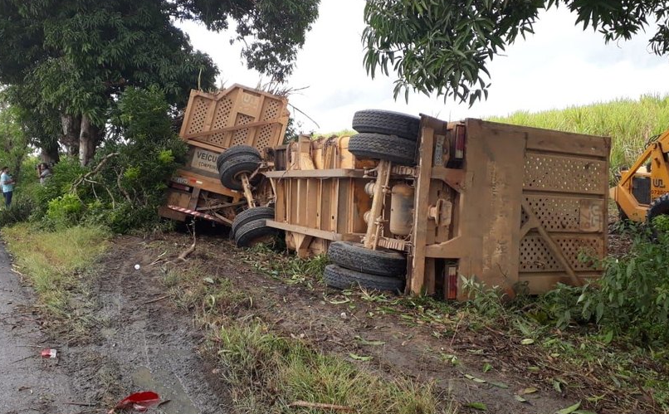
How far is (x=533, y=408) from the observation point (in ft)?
9.72

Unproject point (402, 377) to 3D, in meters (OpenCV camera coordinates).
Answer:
(0.40, 1.01, 3.20)

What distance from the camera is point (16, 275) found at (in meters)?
7.25

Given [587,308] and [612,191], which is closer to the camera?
[587,308]

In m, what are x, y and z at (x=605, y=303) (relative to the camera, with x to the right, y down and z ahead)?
(2.32, 0.82, 4.62)

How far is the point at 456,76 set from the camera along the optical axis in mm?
3543

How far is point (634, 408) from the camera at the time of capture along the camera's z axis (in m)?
3.02

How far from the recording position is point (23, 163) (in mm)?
29615

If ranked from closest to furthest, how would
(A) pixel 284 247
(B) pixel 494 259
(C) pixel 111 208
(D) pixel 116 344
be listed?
(D) pixel 116 344, (B) pixel 494 259, (A) pixel 284 247, (C) pixel 111 208

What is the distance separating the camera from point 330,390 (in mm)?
2975

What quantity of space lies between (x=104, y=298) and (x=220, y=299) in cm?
145

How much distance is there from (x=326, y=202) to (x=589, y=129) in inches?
454

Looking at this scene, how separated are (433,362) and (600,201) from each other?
3450 millimetres

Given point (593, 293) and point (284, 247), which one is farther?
point (284, 247)

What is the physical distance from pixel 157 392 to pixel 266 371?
0.71m

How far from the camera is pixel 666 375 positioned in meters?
3.73

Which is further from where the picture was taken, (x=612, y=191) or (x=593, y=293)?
(x=612, y=191)

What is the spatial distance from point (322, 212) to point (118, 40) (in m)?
9.40

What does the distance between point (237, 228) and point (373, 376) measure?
6.01 meters

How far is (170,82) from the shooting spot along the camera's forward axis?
13577 millimetres

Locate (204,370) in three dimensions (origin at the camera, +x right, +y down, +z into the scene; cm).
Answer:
(-87, 110, 365)

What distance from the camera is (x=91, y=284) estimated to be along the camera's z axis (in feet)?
19.9

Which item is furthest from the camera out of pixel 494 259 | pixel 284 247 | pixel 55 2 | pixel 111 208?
pixel 55 2
